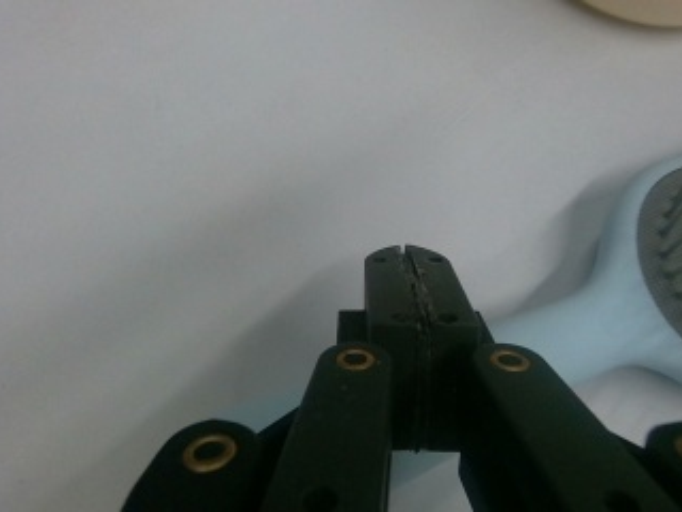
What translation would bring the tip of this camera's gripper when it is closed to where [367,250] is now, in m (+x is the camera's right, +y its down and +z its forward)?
(-0.007, -0.009, 0.028)

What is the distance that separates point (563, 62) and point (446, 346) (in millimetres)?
150

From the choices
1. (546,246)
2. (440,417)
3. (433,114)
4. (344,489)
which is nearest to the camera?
(344,489)

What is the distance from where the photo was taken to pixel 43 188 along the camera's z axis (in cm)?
14.8

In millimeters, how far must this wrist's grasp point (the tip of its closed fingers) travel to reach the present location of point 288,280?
38

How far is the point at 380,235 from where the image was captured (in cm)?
14.3

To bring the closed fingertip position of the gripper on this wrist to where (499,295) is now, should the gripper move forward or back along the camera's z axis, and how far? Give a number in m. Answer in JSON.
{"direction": "forward", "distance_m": 0.022}

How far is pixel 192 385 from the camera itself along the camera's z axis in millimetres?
124

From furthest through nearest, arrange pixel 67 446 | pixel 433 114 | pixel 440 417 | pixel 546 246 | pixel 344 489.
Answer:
1. pixel 433 114
2. pixel 546 246
3. pixel 67 446
4. pixel 440 417
5. pixel 344 489

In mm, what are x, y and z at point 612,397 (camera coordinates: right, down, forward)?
(75, 39, 123)

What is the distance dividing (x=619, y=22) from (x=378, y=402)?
0.201 meters

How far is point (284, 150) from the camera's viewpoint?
15.6cm

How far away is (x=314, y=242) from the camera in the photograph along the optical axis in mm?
142

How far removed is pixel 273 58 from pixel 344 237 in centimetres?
7.9

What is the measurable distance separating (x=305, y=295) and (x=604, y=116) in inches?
4.99

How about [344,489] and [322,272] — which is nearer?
[344,489]

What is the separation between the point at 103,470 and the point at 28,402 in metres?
0.027

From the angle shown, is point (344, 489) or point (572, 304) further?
point (572, 304)

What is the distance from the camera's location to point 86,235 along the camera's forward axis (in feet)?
0.465

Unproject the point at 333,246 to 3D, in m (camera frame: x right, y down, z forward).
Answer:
(-0.002, -0.003, 0.141)

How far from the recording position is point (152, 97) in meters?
0.164

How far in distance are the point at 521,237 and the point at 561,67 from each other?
0.079m

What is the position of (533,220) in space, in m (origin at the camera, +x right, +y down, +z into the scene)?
(0.062, -0.011, 0.146)

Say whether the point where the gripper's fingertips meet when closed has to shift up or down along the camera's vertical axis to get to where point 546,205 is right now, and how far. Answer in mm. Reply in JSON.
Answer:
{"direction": "up", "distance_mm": 24}

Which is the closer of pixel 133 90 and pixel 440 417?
pixel 440 417

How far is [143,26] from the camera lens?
0.587ft

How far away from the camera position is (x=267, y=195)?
0.487 feet
